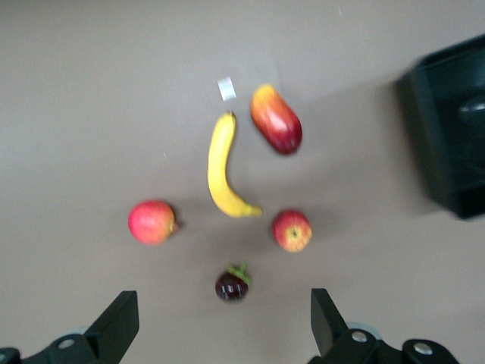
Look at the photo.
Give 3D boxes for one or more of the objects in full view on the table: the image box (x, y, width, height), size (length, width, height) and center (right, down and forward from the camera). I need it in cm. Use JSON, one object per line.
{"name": "red apple", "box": [128, 199, 50, 46], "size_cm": [7.3, 6.9, 7.0], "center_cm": [-15.4, 6.4, 52.3]}
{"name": "red apple", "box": [272, 209, 40, 44], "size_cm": [6.5, 6.1, 6.9], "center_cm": [8.5, 7.8, 52.3]}
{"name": "yellow banana", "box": [208, 111, 54, 107], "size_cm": [18.6, 7.5, 3.5], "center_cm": [-2.6, -2.2, 52.3]}

